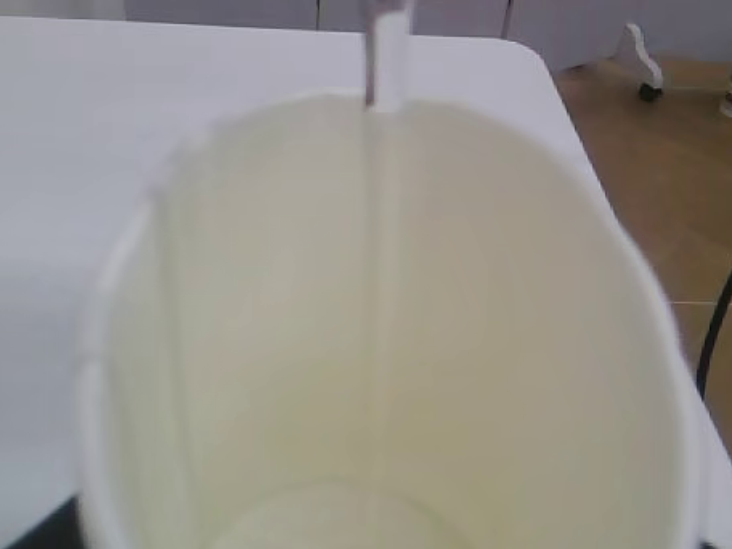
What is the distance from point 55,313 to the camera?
29.1cm

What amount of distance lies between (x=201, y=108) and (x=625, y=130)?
148.7 centimetres

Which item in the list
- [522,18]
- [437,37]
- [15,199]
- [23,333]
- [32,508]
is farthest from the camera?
[522,18]

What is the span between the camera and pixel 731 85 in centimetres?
182.5

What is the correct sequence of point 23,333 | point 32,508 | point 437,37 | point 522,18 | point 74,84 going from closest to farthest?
point 32,508, point 23,333, point 74,84, point 437,37, point 522,18

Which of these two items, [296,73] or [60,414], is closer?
[60,414]

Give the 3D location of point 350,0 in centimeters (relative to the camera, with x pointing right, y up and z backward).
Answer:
(-2.8, 50.4, -145.3)

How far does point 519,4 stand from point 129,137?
139.5 centimetres

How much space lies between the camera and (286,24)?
1.454 metres

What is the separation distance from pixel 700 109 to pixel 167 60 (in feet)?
5.390

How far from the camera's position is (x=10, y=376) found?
10.53 inches

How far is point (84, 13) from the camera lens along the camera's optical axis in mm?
1332

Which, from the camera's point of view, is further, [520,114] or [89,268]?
[520,114]

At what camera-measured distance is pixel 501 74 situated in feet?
1.526

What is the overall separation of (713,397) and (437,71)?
2.907ft

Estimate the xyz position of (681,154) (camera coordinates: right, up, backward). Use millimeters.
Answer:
(655, 249, -1675)

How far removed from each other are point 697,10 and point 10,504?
189.7 centimetres

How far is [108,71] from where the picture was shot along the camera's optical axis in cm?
43.7

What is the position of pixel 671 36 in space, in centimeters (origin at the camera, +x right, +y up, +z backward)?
(69.5, 54.3, -183.0)

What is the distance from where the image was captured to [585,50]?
178.2 cm

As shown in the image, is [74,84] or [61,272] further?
[74,84]

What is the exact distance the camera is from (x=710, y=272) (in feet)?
4.590
